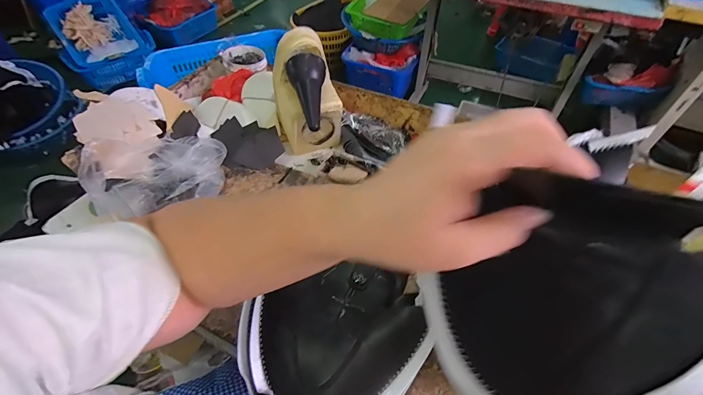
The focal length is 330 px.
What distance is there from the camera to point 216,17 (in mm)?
2335

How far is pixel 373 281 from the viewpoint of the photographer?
0.442 meters

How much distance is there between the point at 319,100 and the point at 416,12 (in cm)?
139.3

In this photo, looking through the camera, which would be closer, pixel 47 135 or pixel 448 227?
pixel 448 227

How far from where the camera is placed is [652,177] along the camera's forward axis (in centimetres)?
51.6

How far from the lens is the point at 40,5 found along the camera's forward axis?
1757 millimetres

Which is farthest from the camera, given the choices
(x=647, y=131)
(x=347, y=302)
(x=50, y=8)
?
(x=50, y=8)

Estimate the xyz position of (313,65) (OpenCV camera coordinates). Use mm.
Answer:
(-67, -231, 573)

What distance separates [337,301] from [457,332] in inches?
7.27

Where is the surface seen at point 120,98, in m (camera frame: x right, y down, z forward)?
(-0.448, -0.193, 0.637)

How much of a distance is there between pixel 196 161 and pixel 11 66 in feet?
5.103

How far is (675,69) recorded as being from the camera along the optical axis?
1299mm

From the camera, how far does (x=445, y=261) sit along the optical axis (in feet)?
0.538

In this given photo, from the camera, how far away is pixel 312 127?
56.5 cm

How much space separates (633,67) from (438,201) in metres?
1.698

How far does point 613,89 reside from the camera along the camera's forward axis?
1377mm

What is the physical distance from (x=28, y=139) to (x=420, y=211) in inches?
77.45

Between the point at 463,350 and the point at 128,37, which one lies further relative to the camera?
the point at 128,37

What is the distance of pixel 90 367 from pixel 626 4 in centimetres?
167.3

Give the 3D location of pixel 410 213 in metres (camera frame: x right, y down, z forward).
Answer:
(0.028, 0.008, 0.155)

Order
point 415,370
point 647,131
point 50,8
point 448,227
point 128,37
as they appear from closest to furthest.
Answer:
point 448,227 < point 415,370 < point 647,131 < point 50,8 < point 128,37

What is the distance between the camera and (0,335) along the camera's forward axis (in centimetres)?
16.3

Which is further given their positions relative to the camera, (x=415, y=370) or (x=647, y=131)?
(x=647, y=131)
